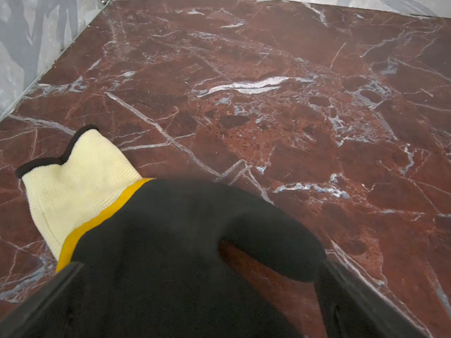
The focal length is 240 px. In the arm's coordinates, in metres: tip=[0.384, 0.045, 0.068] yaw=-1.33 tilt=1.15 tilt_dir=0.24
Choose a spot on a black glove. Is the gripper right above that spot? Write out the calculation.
Black glove: pixel (175, 240)
Going straight down, the gripper lands at: (201, 288)
Error right in the image ≈ -0.015 m
Error up in the image ≈ 0.022 m
Image right, in the arm's axes = (cos(yaw), sin(yaw)) = (cos(-1.33), sin(-1.33)) = (0.238, -0.971)
Image up, in the arm's axes = (-sin(yaw), cos(yaw)) = (0.971, 0.238)
Move = error right · image right + error up · image up = -0.015 · (0.238, -0.971) + 0.022 · (0.971, 0.238) = (0.018, 0.020) m
Goal = tip + move = (0.384, 0.045) + (0.018, 0.020) = (0.402, 0.065) m
Distance to move = √(0.018² + 0.020²) = 0.027 m
Lined up (within 0.02 m)? 0.027 ≥ 0.02, so no
